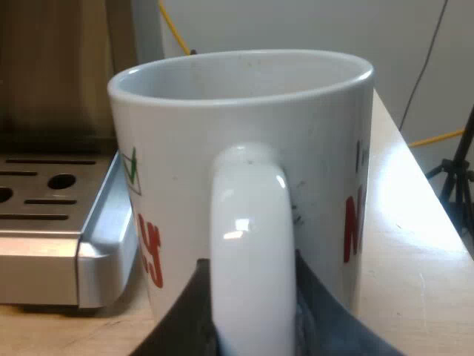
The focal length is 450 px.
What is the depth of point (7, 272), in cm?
27.9
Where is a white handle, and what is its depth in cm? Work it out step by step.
Pixel: (252, 245)
Edge pixels: (211, 250), (293, 249)
Size in the image = sqrt((293 - 211)^2 + (250 - 249)^2) = 82 px
Real size: about 1.7 cm
Distance = focal length * real size / size in the image = 450 * 1.7 / 82 = 9.3 cm
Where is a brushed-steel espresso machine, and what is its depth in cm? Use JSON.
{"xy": [68, 240], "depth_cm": 28.0}
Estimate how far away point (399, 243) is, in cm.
37.7
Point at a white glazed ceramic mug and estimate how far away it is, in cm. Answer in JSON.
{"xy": [244, 144], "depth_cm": 11.6}
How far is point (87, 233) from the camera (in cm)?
28.6
